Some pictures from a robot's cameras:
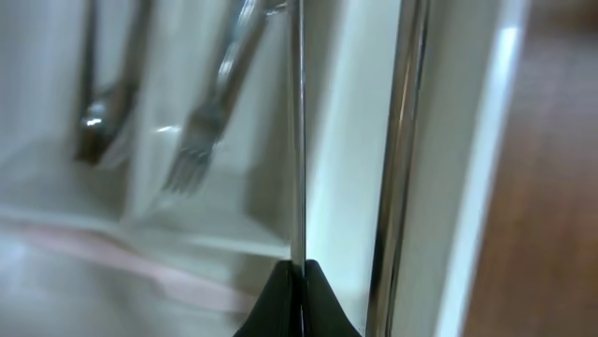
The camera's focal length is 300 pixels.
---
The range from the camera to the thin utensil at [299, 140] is 0.227 meters.
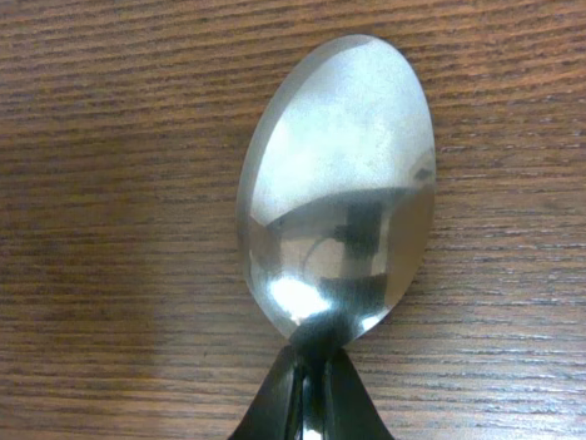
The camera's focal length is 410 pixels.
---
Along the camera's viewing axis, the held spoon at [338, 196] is 0.084 meters out.
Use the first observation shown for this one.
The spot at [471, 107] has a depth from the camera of 0.228 meters.
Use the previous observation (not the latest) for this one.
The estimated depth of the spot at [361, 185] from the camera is 0.233 meters.
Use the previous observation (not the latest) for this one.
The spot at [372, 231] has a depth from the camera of 0.236 meters.
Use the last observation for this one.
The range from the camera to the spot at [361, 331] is 0.091 meters.
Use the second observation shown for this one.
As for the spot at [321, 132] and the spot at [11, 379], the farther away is the spot at [11, 379].
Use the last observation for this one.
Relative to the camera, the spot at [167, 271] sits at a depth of 0.104 meters.
